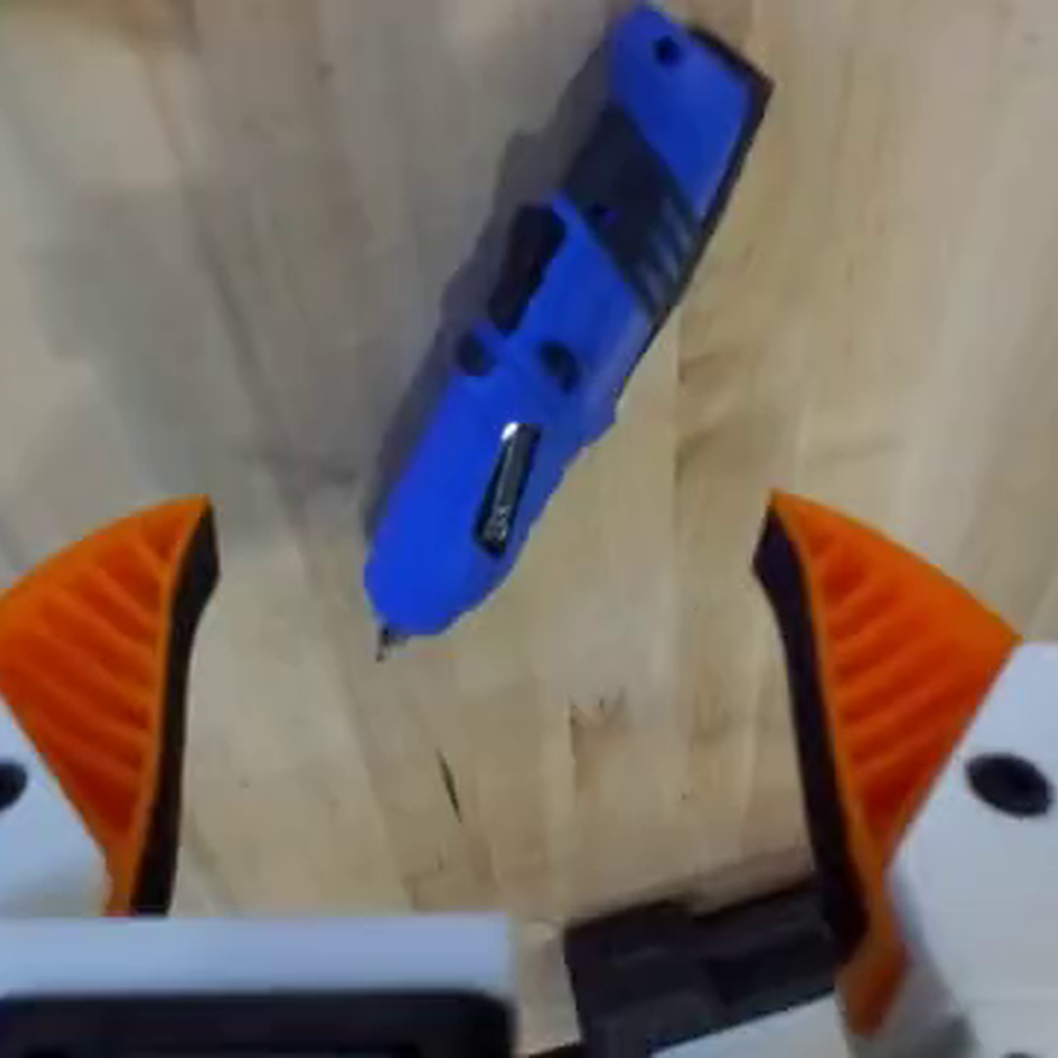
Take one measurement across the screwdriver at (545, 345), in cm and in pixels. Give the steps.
True size ~ 4.6 cm
Edge pixels: (480, 313), (625, 385)
Size in pixels = sqrt((625 - 480)**2 + (385 - 313)**2) = 162 px
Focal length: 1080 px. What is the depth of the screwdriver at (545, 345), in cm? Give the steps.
Distance from the camera = focal length * true size / size in pixels = 1080 * 4.6 / 162 = 30.7 cm
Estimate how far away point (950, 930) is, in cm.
12.5
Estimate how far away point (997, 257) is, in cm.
36.2
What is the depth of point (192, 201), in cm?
28.3
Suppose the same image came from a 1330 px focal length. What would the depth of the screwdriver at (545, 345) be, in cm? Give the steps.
Distance from the camera = focal length * true size / size in pixels = 1330 * 4.6 / 162 = 37.8 cm
